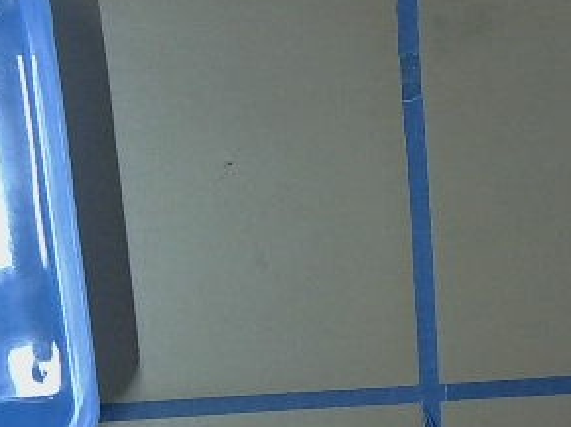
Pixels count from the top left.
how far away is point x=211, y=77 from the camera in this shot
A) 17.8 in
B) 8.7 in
A
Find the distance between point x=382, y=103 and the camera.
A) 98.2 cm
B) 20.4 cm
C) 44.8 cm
C
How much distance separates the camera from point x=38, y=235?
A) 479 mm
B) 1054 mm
A
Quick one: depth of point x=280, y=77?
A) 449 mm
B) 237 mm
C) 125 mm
A
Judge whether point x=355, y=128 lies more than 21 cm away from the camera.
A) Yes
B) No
A
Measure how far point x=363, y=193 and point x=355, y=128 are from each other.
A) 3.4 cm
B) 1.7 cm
A
